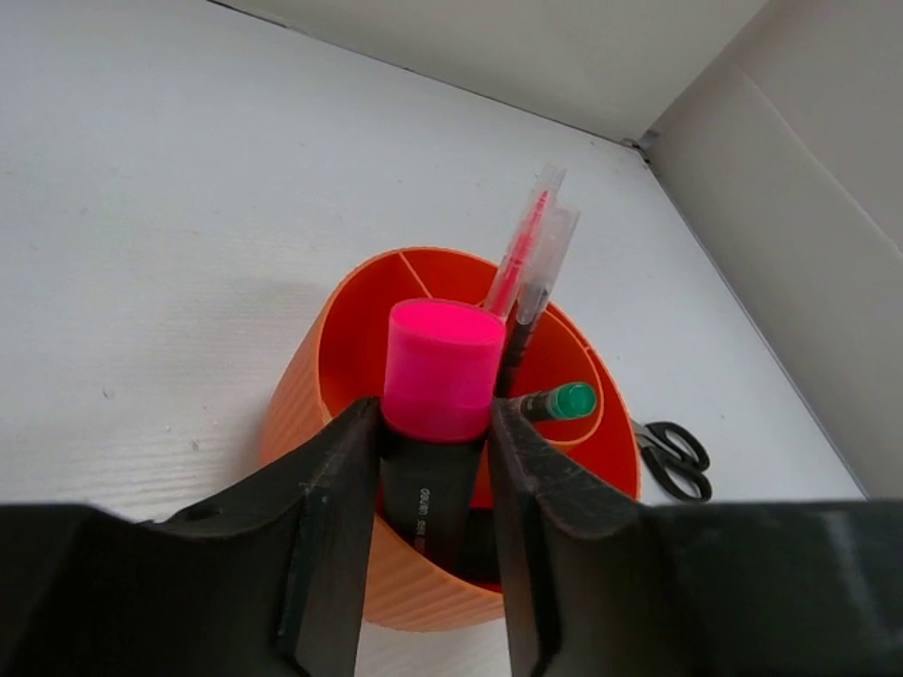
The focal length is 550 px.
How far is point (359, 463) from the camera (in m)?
0.115
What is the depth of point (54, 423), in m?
0.213
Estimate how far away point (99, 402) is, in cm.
22.5
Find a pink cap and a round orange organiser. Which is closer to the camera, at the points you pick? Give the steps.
Pink cap: pixel (446, 344), depth: about 11.9 cm
Round orange organiser: pixel (336, 367), depth: about 26.7 cm
Depths: 11.9 < 26.7
Closer to the camera: pink cap
